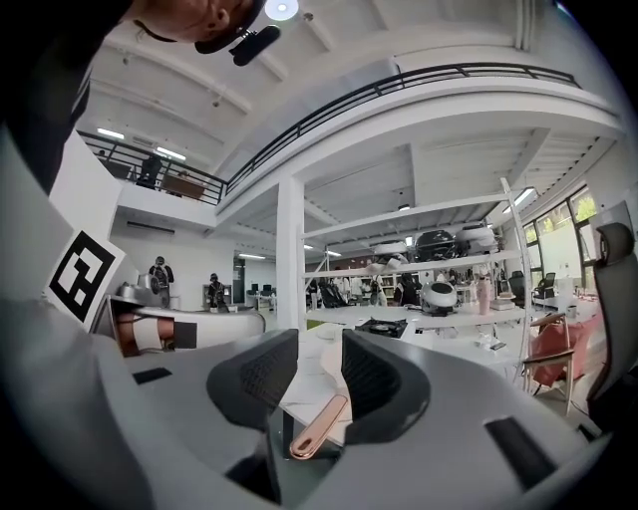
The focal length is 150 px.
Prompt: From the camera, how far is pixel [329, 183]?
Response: about 2.229 m

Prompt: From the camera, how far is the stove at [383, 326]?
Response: about 0.633 m

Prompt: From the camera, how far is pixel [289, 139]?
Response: about 2.222 m

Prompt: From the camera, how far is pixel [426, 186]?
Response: about 2.126 m

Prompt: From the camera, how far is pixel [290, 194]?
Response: about 1.622 m

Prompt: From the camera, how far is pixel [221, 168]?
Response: about 4.009 m

